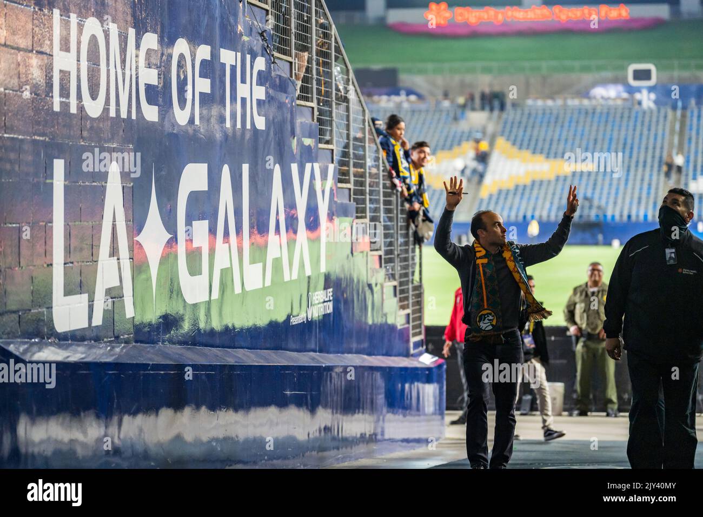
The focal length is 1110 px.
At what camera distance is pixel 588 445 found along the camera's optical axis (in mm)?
10133

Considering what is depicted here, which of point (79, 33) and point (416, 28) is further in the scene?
point (416, 28)

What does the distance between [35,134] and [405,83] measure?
52.0m

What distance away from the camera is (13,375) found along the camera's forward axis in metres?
4.26

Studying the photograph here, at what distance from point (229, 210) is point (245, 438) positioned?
54.3 inches

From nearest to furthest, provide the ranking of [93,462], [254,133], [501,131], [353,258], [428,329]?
1. [93,462]
2. [254,133]
3. [353,258]
4. [428,329]
5. [501,131]

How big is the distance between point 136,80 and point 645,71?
49.5 m

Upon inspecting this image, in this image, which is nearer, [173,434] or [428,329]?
[173,434]

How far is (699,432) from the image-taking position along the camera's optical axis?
38.3 ft

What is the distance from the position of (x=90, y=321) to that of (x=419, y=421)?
6.56 metres

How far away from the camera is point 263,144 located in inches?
295

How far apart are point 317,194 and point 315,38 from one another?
1.34m

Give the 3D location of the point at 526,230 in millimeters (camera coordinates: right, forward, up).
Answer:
(7281, 46250, 1178)

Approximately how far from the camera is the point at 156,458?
5.29 metres

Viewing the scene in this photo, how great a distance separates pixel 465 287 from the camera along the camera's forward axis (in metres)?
6.36

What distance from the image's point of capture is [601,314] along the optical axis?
13.1 meters

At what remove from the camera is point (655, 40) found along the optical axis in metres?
51.7

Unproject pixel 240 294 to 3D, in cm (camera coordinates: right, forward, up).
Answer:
(-69, 697, -22)

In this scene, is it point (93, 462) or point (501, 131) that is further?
point (501, 131)

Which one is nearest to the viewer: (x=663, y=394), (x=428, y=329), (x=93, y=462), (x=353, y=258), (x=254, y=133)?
(x=93, y=462)

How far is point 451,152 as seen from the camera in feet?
170

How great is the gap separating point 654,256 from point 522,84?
161 feet

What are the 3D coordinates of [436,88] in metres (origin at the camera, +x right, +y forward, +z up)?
(4.24, 55.84, 8.49)
